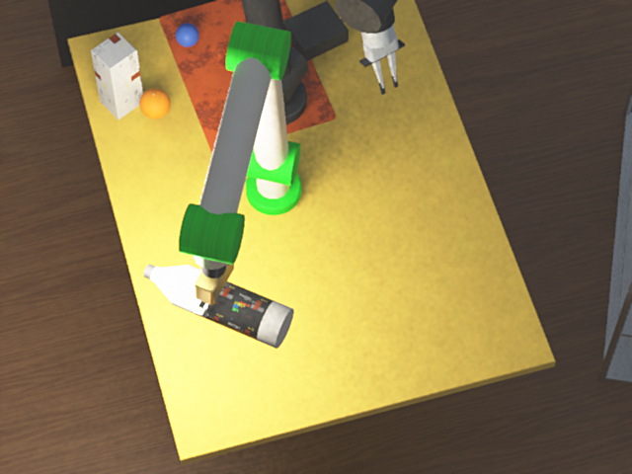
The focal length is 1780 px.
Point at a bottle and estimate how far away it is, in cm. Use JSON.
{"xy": [227, 305], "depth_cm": 353.4}
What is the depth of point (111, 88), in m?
4.079
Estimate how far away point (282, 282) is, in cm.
397.4
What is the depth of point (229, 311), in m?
3.534
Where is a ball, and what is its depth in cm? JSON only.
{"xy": [187, 35], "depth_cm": 423.9}
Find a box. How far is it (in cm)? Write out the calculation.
Location: (316, 31)
Endpoints: (306, 9), (326, 51)
Size in the image = √((326 − 306)² + (51 − 9)²) = 47 px
True size ≈ 11.4 cm
Depth = focal length × true size / size in the image = 1780 × 11.4 / 47 = 431.7 cm
